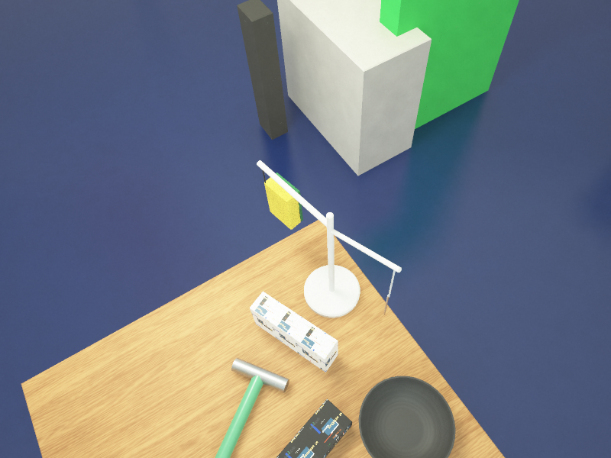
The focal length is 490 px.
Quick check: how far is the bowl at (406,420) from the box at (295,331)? about 256 millimeters
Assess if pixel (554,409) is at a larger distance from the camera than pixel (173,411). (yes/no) yes
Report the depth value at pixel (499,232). about 1813 millimeters
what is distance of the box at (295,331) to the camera about 895 millimeters
